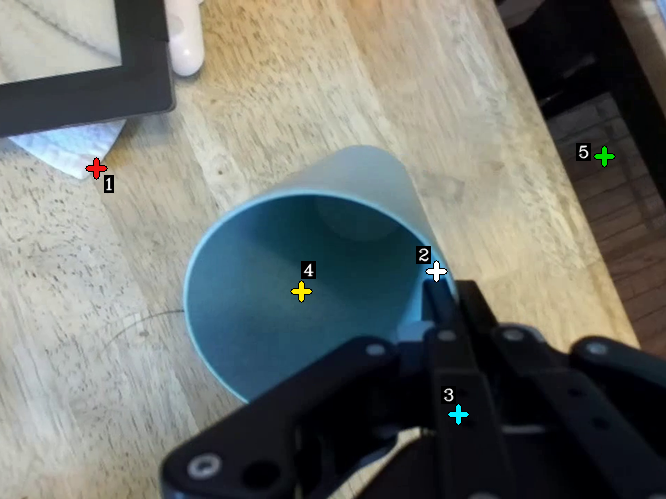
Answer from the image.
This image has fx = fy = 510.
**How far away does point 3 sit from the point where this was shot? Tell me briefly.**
That's 9.0 cm.

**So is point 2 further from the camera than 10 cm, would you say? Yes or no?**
Yes.

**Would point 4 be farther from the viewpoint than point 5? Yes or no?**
No.

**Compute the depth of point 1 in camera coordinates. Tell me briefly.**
Estimated at 33.1 cm.

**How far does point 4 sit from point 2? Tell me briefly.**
About 6.6 cm, straight-line.

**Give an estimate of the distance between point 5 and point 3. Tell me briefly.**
That's roughly 146.1 cm.

